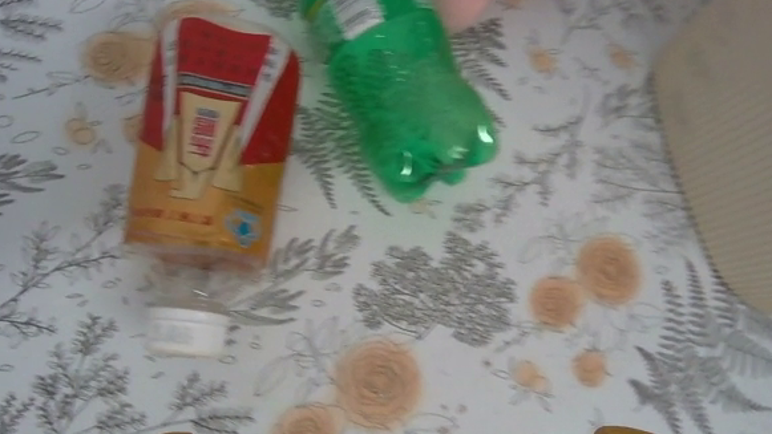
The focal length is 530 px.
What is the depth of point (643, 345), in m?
0.291
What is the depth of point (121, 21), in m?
0.252
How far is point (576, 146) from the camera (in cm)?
30.7
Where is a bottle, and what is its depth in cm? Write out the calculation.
Position in the image: (425, 128)
Edge pixels: (332, 86), (444, 30)
Span in the image = √((444 − 332)² + (86 − 30)²) = 125 px
Actual span ≈ 5.6 cm
Depth = focal length × actual span ÷ span in the image = 530 × 5.6 ÷ 125 = 23.7 cm
